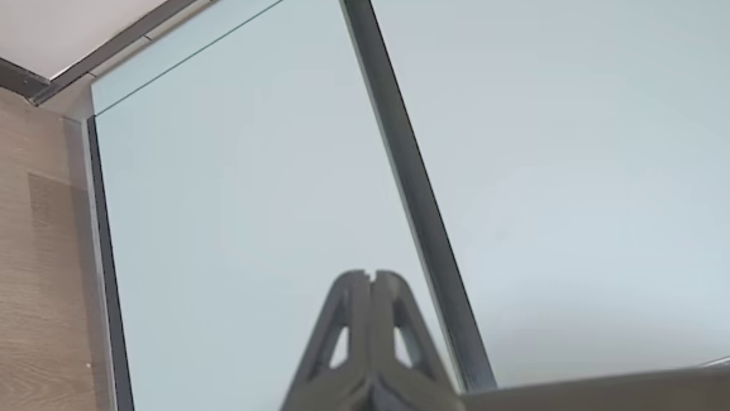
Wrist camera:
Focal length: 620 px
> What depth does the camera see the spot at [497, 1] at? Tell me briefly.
22.0 in or so.
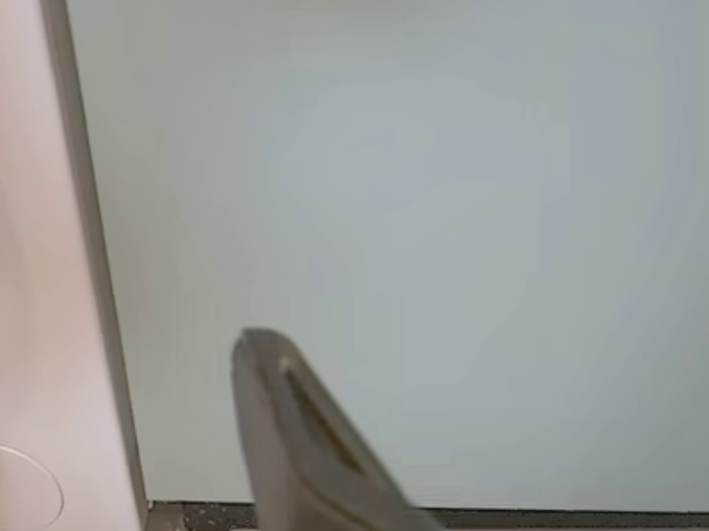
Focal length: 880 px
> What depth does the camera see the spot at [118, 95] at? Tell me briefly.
17.3 in or so.
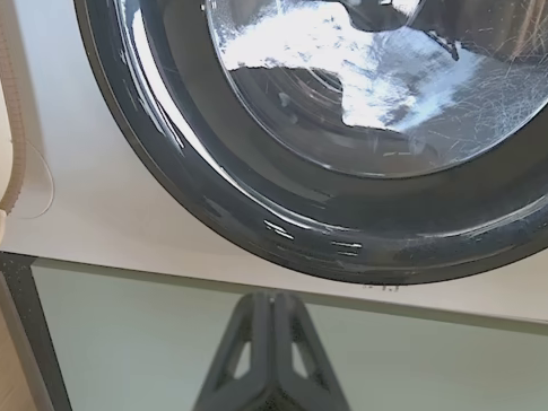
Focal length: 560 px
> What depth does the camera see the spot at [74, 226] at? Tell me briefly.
24.0 in or so.
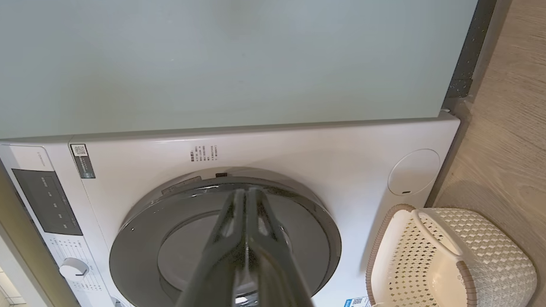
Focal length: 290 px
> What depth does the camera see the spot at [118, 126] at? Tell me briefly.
16.7 in or so.
